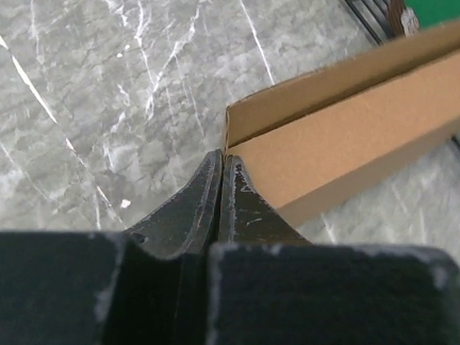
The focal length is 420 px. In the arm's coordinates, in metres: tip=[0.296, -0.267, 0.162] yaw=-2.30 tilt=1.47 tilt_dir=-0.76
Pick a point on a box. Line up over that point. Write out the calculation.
Box: pixel (322, 135)
Spot straight below the gripper: (161, 262)
Gap right in the picture ≈ 0.042 m
Gap up in the picture ≈ 0.022 m
Picture right, in the arm's axes = (cos(yaw), sin(yaw)) = (cos(-2.30), sin(-2.30)) = (-0.666, -0.746)
Picture up, in the arm's axes = (-sin(yaw), cos(yaw)) = (0.746, -0.666)
Move = gap right * picture right + gap up * picture up = 0.042 * (-0.666, -0.746) + 0.022 * (0.746, -0.666) = (-0.012, -0.046) m
New position = tip + move = (0.296, -0.267) + (-0.012, -0.046) = (0.284, -0.313) m
Distance to move = sqrt((-0.012)^2 + (-0.046)^2) = 0.048 m
Lined up before moving (within 0.02 m)? 0.048 >= 0.02, so no
